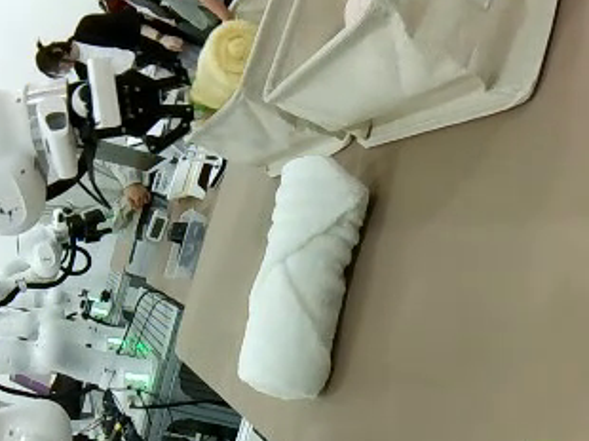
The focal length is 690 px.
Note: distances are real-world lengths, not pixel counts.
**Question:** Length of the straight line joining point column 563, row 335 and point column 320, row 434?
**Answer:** approximately 29.5 centimetres

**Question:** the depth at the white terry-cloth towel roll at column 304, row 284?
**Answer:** approximately 58.9 centimetres

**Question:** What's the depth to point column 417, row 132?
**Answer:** approximately 58.3 centimetres

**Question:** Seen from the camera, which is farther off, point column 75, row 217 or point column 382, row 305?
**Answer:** point column 75, row 217

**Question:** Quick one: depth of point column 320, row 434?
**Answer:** approximately 59.0 centimetres

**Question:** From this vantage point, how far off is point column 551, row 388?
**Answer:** approximately 35.0 centimetres

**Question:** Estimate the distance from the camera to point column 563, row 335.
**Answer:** approximately 35.6 centimetres

